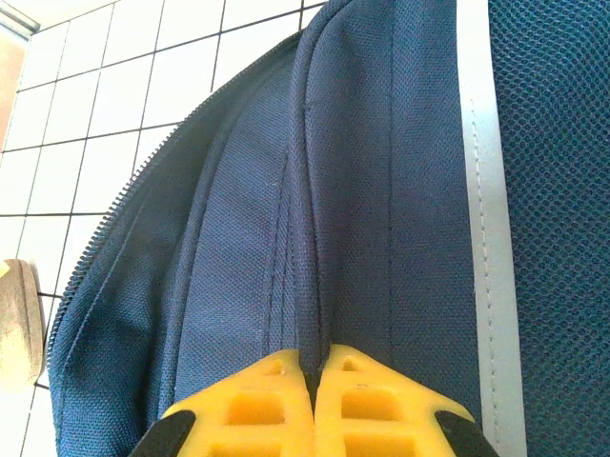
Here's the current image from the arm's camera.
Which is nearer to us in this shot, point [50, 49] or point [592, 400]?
Point [592, 400].
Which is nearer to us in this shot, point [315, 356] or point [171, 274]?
Point [315, 356].
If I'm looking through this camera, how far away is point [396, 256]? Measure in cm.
11.1 cm.
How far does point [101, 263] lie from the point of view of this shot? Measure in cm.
10.1 cm.
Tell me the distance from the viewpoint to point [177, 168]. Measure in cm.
11.4 cm.
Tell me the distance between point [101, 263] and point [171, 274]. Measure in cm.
1.9 cm.
